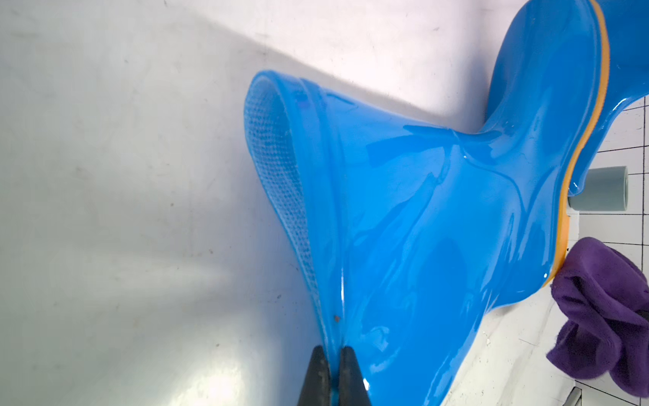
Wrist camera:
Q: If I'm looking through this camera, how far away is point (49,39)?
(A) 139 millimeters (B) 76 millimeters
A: (B)
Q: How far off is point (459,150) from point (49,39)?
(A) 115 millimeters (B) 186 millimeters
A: (B)
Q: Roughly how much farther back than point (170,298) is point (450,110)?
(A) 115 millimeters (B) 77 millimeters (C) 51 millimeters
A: (A)
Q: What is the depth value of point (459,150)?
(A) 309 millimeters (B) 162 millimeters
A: (B)
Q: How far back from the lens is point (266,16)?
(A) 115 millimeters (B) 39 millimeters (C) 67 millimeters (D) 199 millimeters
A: (A)
